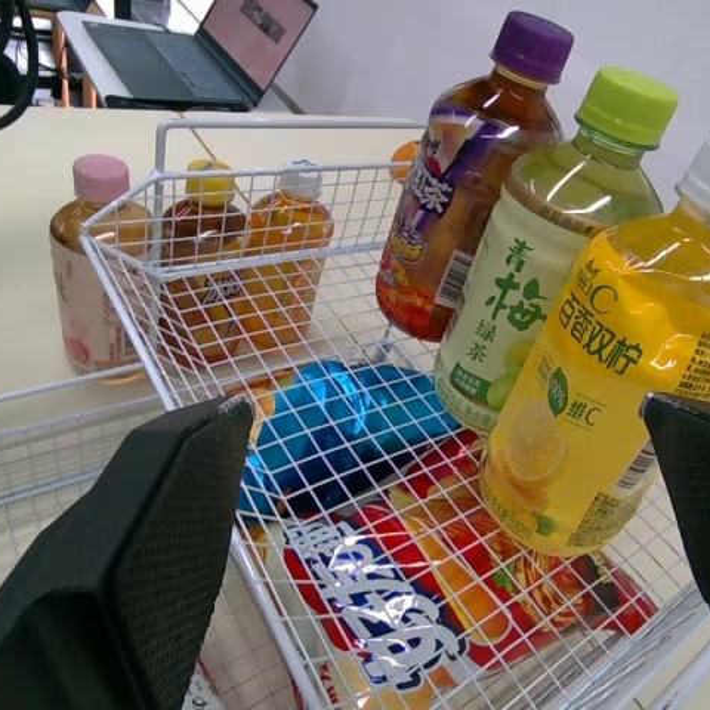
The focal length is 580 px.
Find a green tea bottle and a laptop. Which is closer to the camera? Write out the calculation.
Green tea bottle: at (568, 191), depth ≈ 20.4 cm
Laptop: at (216, 67), depth ≈ 108.7 cm
Comparison: 20.4 < 108.7
Closer: green tea bottle
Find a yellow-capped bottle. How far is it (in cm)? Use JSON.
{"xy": [666, 309], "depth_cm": 16.3}
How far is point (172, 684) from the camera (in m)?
0.07
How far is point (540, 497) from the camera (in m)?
0.22
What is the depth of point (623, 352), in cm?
17.1
